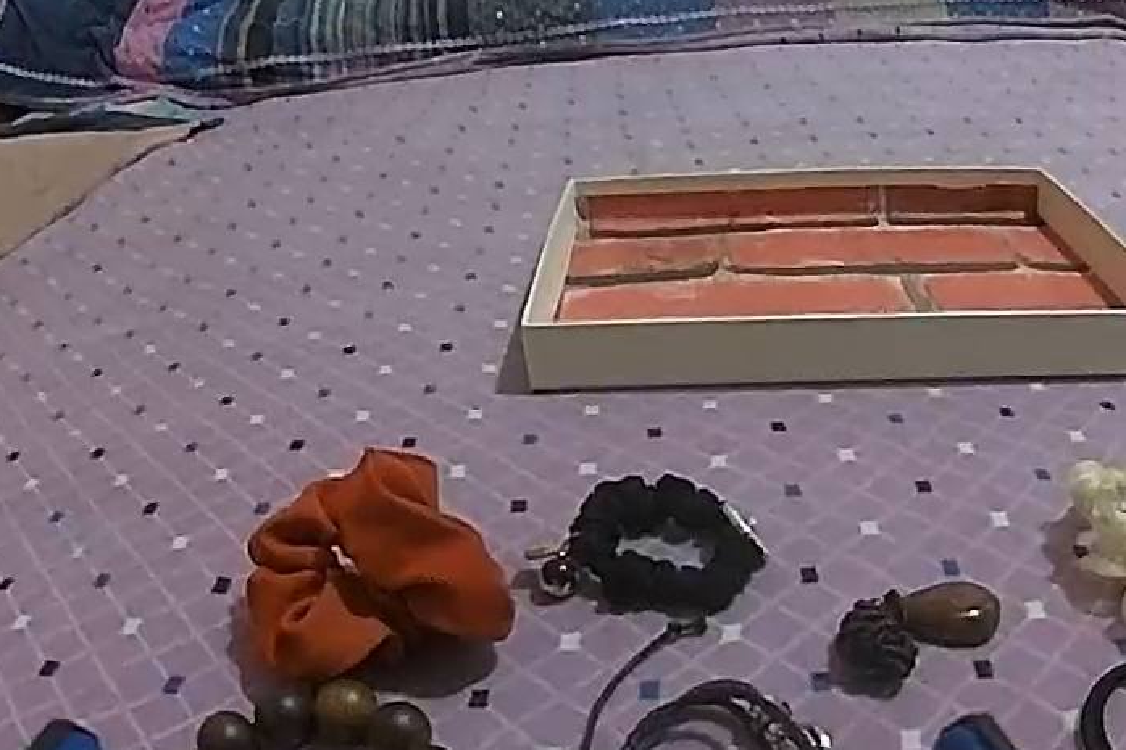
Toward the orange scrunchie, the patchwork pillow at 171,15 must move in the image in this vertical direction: down.
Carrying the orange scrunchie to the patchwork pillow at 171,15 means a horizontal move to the left in the frame.
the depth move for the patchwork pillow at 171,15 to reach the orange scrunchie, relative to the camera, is closer
